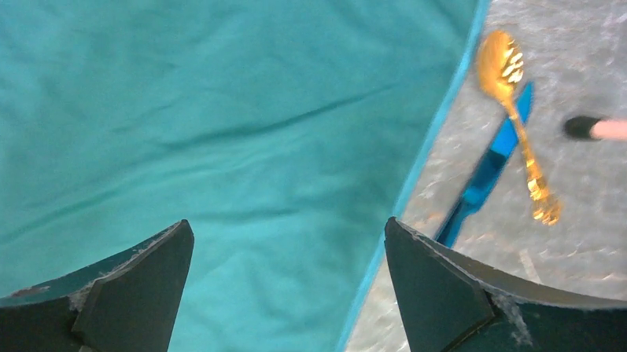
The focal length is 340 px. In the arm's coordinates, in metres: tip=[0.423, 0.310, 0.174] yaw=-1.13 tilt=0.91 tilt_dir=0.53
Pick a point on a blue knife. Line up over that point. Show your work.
Blue knife: pixel (488, 169)
Spot straight below the gripper: (312, 210)
Error right in the picture: about 0.151 m
Error up in the picture: about 0.035 m
Picture right, in the arm's axes = (cos(yaw), sin(yaw)) = (cos(-1.13), sin(-1.13)) = (0.427, -0.904)
Picture up, in the arm's axes = (-sin(yaw), cos(yaw)) = (0.904, 0.427)
Move = error right * picture right + error up * picture up = 0.151 * (0.427, -0.904) + 0.035 * (0.904, 0.427) = (0.096, -0.122) m
Target = tip + move = (0.423, 0.310) + (0.096, -0.122) = (0.519, 0.188) m
Length of the move = sqrt(0.096^2 + (-0.122)^2) = 0.155 m
Lined up before moving (within 0.02 m)? 0.155 >= 0.02, so no
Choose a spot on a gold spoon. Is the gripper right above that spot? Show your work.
Gold spoon: pixel (500, 55)
Spot straight below the gripper: (312, 210)
Error right in the picture: about 0.153 m
Error up in the picture: about 0.125 m
Picture right, in the arm's axes = (cos(yaw), sin(yaw)) = (cos(-1.13), sin(-1.13)) = (0.427, -0.904)
Picture up, in the arm's axes = (-sin(yaw), cos(yaw)) = (0.904, 0.427)
Move = error right * picture right + error up * picture up = 0.153 * (0.427, -0.904) + 0.125 * (0.904, 0.427) = (0.178, -0.085) m
Target = tip + move = (0.423, 0.310) + (0.178, -0.085) = (0.601, 0.225) m
Length of the move = sqrt(0.178^2 + (-0.085)^2) = 0.197 m
Lined up (within 0.02 m)? 0.197 >= 0.02, so no
